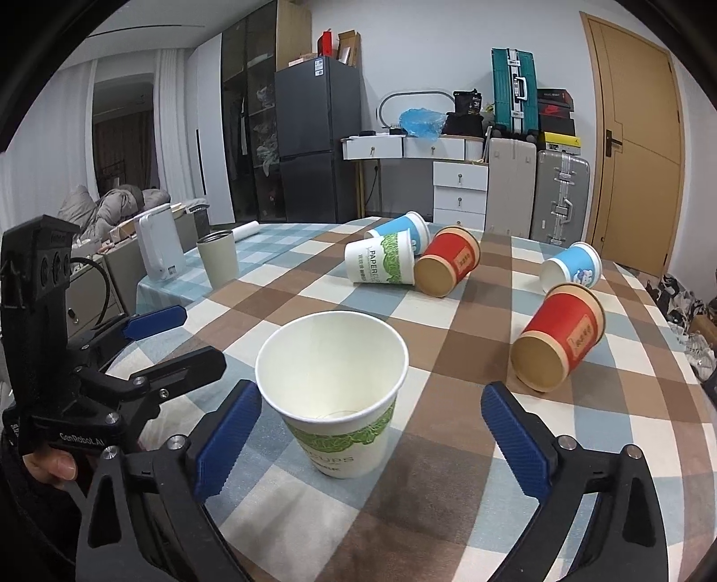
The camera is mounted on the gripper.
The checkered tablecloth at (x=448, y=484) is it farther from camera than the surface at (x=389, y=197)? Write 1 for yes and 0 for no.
0
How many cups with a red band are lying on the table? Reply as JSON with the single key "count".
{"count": 2}
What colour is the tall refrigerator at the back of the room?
The refrigerator is dark grey.
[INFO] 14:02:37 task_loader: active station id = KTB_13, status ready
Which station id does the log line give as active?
KTB_13
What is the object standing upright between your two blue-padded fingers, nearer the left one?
A white paper cup
